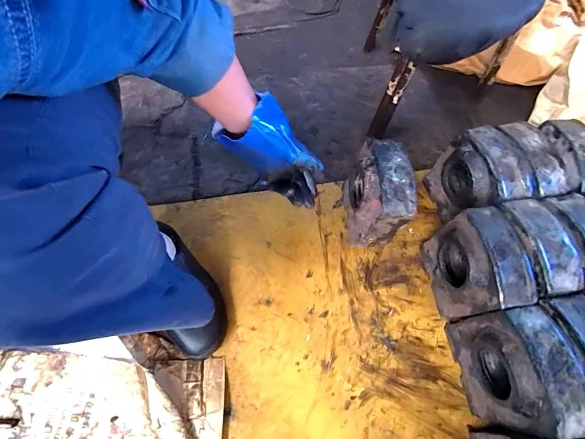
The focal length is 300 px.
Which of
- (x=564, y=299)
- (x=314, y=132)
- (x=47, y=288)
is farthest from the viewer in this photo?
(x=314, y=132)

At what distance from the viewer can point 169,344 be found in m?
0.543

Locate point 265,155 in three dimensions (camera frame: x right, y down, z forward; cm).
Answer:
(-4.1, -9.7, 46.0)

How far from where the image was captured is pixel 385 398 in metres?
0.525

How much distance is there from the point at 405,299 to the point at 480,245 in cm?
18.7

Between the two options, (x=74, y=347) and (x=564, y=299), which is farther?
(x=74, y=347)

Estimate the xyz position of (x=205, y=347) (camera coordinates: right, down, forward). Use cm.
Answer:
(-14.8, 21.7, 51.8)

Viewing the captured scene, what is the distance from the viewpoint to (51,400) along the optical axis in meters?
0.501

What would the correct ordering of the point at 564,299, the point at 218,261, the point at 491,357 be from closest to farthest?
1. the point at 564,299
2. the point at 491,357
3. the point at 218,261

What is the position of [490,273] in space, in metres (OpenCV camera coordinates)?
(0.290, 0.078, 0.446)

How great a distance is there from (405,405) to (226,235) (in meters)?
0.451

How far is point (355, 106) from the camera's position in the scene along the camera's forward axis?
803 mm

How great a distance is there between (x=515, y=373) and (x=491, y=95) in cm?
70.7

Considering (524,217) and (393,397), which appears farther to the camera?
(393,397)

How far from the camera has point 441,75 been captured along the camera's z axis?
846 mm

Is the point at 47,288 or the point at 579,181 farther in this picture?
the point at 579,181

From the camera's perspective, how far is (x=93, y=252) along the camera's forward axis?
0.623 ft

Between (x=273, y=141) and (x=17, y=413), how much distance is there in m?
0.594

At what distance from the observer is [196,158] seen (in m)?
0.716

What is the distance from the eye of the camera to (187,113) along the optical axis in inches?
30.63

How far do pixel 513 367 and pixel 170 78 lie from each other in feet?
1.853

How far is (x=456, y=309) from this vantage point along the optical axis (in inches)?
20.91

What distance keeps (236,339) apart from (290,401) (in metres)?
0.140
